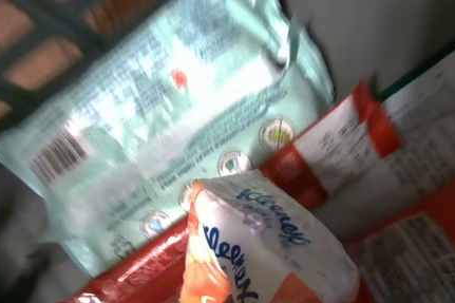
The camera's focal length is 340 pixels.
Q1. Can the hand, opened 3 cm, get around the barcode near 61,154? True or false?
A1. true

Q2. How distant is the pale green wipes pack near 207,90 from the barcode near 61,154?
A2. 6.1 cm

